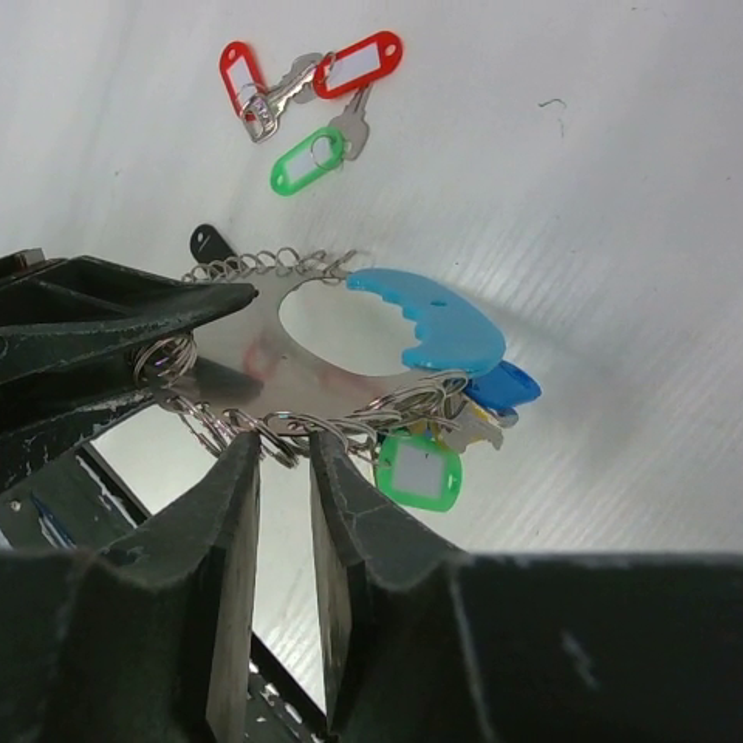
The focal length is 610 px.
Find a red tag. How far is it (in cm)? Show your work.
Location: (373, 58)
Endpoints: (314, 85), (401, 45)
Size in the image = sqrt((401 - 314)^2 + (85 - 45)^2) = 96 px
True size: about 4.8 cm
Depth = focal length * true size / size in the image = 610 * 4.8 / 96 = 30.5 cm
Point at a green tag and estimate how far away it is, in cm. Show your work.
Location: (418, 471)
Endpoints: (379, 460), (460, 484)
Size in the image = sqrt((460 - 379)^2 + (484 - 460)^2) = 84 px
True size: about 2.4 cm
Depth = focal length * true size / size in the image = 610 * 2.4 / 84 = 17.4 cm
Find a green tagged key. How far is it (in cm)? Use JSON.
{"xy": [318, 155], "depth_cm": 31.3}
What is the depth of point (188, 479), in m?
0.376
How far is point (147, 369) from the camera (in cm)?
19.2
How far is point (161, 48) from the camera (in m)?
0.386
